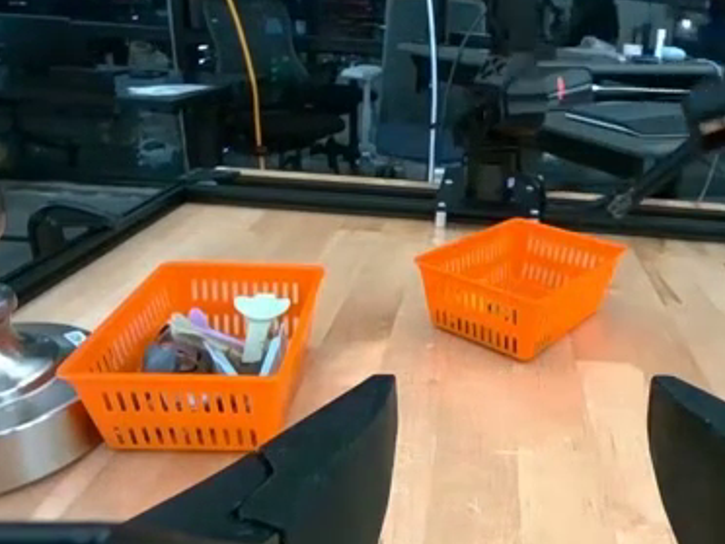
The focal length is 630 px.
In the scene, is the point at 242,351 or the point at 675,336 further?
the point at 675,336

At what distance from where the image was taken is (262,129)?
272.8 centimetres

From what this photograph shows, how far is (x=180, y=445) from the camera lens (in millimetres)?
363

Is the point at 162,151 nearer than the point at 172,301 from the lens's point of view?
No

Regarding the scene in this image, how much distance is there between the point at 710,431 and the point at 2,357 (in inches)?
14.72

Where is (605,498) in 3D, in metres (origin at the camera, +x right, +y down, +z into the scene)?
(0.131, 0.123, 0.321)

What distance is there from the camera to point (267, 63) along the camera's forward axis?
303.4 cm

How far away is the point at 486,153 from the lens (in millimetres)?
721

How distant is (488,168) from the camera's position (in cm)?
72.5

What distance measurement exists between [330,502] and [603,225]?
73.2cm

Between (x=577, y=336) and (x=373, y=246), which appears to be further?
(x=373, y=246)

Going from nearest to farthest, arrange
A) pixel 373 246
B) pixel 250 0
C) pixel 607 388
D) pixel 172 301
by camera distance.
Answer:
pixel 607 388
pixel 172 301
pixel 373 246
pixel 250 0

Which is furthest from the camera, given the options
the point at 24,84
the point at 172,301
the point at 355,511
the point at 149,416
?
the point at 24,84

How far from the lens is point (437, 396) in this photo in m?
0.415

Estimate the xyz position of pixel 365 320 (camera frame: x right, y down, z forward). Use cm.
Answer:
(0.4, 4.0, 51.8)

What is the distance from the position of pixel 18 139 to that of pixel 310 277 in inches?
110.50

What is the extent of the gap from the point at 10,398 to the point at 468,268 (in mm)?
334

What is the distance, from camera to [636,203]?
28.36 inches

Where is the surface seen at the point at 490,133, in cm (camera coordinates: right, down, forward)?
(14.5, -15.6, 70.3)

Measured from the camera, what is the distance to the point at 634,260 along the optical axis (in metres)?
0.651

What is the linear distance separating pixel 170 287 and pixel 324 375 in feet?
0.415

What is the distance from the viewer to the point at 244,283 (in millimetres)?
470

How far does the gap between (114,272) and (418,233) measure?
312 millimetres
